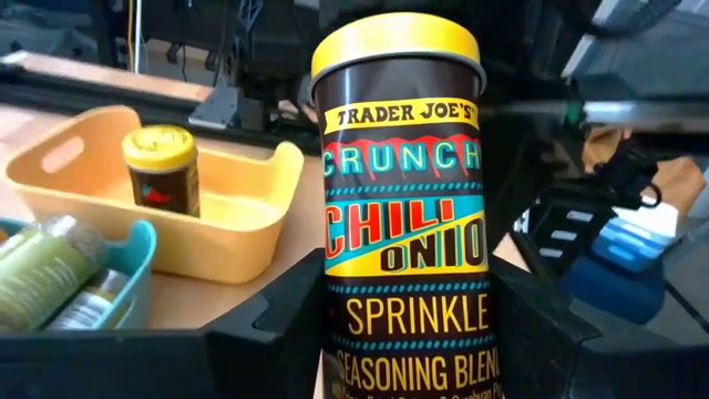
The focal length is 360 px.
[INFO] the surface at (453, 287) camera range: 0.079 meters
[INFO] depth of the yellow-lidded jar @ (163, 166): 0.258 meters
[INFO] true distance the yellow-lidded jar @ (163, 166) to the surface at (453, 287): 0.245 meters
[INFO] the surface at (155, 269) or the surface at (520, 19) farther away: the surface at (155, 269)
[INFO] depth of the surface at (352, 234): 0.082 meters
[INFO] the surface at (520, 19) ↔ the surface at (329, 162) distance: 0.090 meters
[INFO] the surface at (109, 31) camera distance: 1.739 meters
